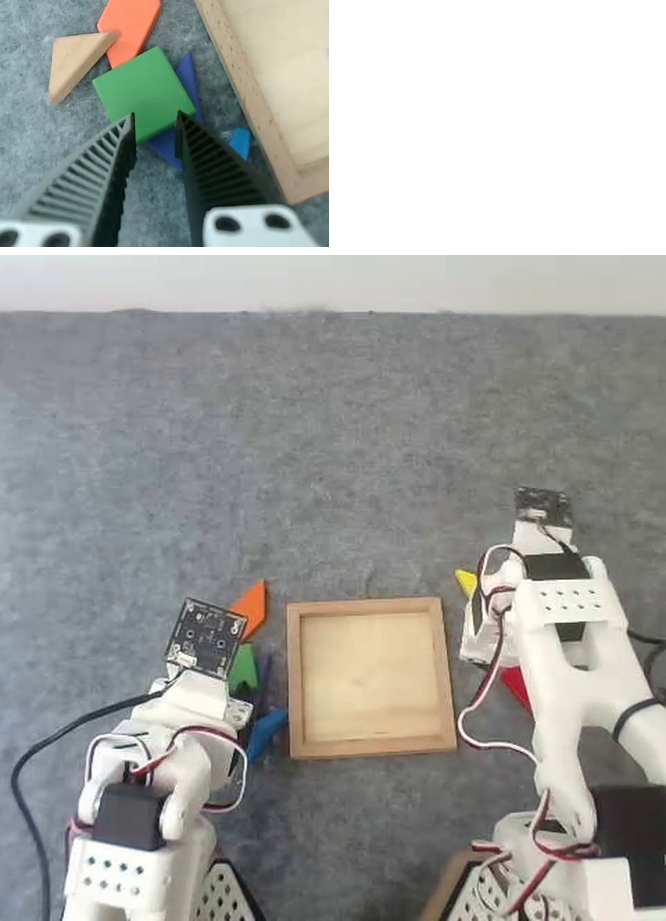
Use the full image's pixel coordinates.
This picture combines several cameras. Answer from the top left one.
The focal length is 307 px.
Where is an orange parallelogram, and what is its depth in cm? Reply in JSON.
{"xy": [130, 10], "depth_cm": 15.7}
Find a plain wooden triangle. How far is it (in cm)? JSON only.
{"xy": [74, 61], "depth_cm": 15.3}
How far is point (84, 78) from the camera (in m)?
0.159
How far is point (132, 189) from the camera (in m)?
0.146
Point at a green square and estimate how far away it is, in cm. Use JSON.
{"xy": [142, 92], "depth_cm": 13.7}
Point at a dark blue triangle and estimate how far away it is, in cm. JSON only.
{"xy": [188, 76], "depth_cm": 14.7}
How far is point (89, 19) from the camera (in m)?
0.165
